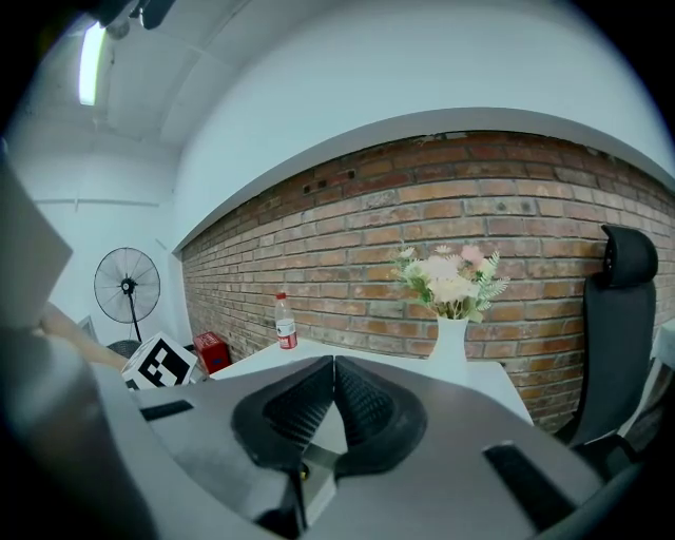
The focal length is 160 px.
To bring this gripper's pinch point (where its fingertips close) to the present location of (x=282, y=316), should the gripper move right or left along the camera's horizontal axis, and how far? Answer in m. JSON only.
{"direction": "left", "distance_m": 0.174}

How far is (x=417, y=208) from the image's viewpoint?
409 millimetres

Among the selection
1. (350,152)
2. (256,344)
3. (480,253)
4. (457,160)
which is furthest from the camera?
(256,344)

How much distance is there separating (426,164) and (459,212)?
17.2 cm

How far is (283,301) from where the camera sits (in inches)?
19.48

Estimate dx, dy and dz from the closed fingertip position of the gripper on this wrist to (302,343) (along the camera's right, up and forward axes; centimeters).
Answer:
(-13.6, -22.7, 47.9)

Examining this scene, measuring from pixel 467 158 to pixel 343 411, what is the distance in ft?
1.98

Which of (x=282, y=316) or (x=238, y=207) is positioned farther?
(x=238, y=207)

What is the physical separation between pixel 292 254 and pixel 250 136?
597mm

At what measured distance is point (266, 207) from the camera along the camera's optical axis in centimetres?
69.5

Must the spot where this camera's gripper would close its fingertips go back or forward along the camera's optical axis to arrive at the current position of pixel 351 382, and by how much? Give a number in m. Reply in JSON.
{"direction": "back", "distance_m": 0.019}

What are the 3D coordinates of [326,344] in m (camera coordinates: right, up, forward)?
(-0.047, -0.277, 0.577)

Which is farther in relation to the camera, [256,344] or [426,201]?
[256,344]

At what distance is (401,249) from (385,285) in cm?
11.6

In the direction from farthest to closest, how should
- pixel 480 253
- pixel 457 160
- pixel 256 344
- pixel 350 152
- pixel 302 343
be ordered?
pixel 256 344 > pixel 302 343 > pixel 350 152 > pixel 457 160 > pixel 480 253

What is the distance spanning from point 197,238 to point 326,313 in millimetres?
1514

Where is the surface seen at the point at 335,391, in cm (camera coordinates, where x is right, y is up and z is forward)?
(-0.2, -8.6, 9.9)

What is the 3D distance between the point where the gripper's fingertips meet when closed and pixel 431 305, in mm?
234

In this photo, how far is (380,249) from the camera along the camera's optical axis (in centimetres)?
46.8

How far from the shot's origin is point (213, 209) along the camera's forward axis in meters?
0.72

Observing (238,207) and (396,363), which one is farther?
(238,207)

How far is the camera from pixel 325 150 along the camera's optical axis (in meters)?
0.42

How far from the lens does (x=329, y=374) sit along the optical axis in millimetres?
99

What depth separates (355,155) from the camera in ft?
1.56

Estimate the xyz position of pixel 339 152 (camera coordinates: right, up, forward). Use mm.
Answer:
(1, 379, 435)

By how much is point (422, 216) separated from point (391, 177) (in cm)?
15.4

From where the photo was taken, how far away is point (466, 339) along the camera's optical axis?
1.176 feet
